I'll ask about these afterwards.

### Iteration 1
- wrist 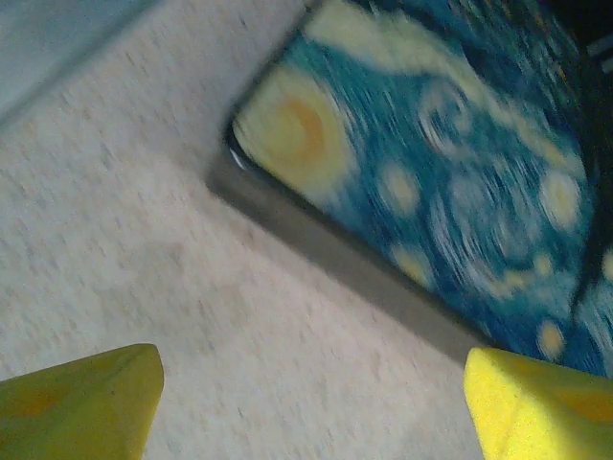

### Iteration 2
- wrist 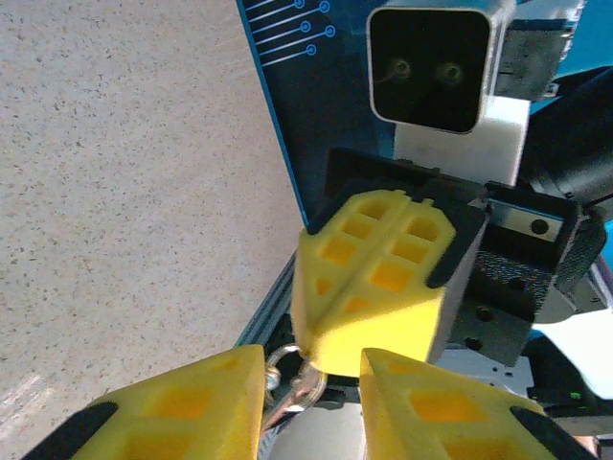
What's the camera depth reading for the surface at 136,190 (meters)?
The surface at 136,190 sits about 0.367 m away.

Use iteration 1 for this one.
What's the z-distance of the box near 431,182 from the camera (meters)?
Roughly 0.161 m.

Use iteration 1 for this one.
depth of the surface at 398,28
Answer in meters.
Roughly 0.161 m from the viewpoint.

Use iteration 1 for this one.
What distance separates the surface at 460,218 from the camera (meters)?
The surface at 460,218 sits about 0.165 m away.

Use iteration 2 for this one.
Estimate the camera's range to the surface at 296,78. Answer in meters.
Close to 0.660 m.

